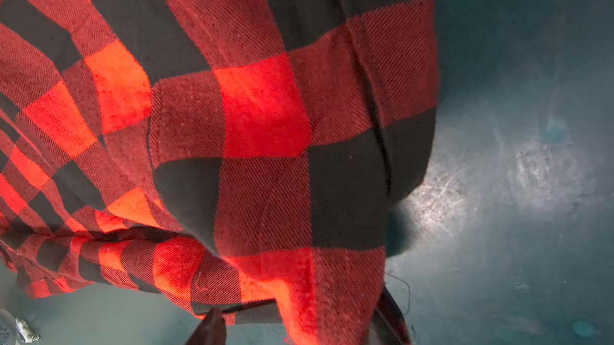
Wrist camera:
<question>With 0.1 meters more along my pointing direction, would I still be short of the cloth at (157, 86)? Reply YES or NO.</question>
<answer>NO</answer>
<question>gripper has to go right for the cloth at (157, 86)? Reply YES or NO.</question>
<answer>NO</answer>
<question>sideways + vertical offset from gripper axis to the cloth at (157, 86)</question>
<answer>left: 0.060 meters and up: 0.055 meters</answer>
